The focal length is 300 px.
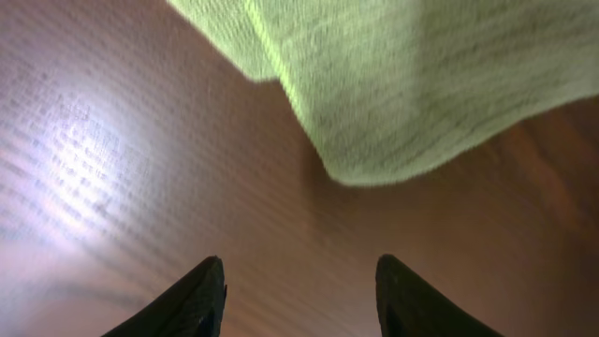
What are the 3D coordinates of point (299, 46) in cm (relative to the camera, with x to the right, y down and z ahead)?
(0.1, -5.2, 12.9)

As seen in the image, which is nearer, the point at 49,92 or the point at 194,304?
the point at 194,304

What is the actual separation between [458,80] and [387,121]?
0.042m

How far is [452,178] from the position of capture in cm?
17.4

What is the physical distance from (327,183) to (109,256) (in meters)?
0.120

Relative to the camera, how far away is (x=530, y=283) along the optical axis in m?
0.204

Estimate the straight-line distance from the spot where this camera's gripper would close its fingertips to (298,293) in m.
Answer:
0.093

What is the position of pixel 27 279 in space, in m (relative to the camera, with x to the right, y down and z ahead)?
(-0.137, 0.057, 0.154)

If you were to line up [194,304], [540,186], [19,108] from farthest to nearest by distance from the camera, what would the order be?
[540,186], [19,108], [194,304]

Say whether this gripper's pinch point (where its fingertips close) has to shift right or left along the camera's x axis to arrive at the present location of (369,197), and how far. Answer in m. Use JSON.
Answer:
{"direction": "right", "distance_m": 0.041}

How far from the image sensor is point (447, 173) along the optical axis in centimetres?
17.3

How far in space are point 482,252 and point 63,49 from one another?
25.1 centimetres

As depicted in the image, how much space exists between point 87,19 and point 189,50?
4.3 cm

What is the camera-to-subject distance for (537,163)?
18.1 centimetres

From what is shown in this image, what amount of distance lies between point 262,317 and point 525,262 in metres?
0.175

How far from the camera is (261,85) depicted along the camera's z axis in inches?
5.74

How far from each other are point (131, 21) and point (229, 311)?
0.517 feet

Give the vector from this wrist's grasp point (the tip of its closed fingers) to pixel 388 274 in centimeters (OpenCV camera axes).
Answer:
(2.5, -0.5, -1.2)

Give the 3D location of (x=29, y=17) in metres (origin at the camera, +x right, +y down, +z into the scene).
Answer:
(-0.111, -0.062, 0.125)

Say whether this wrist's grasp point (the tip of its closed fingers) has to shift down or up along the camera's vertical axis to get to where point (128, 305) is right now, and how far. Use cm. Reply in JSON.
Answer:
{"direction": "down", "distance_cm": 4.1}

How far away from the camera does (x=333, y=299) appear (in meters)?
0.184

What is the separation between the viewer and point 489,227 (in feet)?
0.615

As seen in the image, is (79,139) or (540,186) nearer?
(79,139)

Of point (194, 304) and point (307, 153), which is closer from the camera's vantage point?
point (194, 304)

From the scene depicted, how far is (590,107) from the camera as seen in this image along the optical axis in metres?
0.176

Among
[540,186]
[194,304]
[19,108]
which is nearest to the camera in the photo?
[194,304]

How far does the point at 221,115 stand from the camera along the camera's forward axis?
147 millimetres
